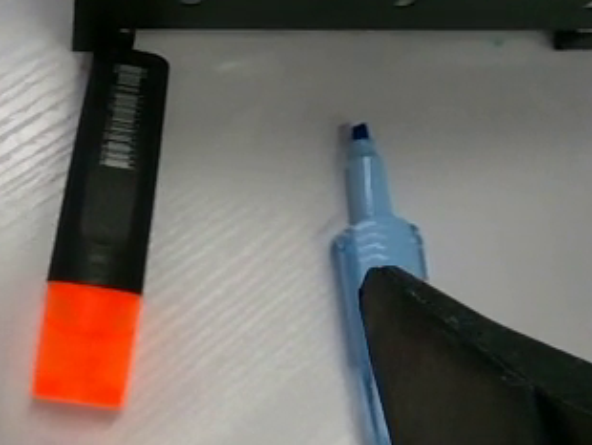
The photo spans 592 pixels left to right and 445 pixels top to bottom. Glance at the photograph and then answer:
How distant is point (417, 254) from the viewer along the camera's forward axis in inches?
9.44

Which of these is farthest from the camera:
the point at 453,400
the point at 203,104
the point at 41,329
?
the point at 203,104

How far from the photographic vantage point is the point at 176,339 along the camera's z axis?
22.0 cm

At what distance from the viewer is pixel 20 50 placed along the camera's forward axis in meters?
0.22

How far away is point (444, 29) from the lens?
24.3cm

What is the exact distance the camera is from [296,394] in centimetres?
22.9

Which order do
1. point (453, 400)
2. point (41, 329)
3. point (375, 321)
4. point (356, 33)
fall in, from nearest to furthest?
point (453, 400)
point (375, 321)
point (41, 329)
point (356, 33)

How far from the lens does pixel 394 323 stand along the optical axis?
0.13m

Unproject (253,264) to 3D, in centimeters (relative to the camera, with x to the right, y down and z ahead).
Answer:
(-1.4, 1.3, 23.1)

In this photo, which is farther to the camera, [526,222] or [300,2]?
[526,222]

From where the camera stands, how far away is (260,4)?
20.7cm

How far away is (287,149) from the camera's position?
0.24m

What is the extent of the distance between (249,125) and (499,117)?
88 mm

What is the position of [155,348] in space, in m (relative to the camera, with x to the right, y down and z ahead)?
(-0.041, 0.037, 0.218)

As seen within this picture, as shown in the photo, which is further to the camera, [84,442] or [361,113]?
[361,113]

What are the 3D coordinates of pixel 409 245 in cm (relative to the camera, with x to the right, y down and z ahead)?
(3.4, 0.7, 23.8)

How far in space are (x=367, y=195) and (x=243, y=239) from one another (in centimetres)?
4.1

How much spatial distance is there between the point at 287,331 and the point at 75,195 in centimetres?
7.6

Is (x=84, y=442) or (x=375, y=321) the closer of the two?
(x=375, y=321)

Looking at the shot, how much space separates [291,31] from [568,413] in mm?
188

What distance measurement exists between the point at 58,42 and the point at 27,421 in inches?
4.48

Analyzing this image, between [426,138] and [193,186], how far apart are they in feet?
0.27

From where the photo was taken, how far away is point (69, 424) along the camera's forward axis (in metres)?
0.21
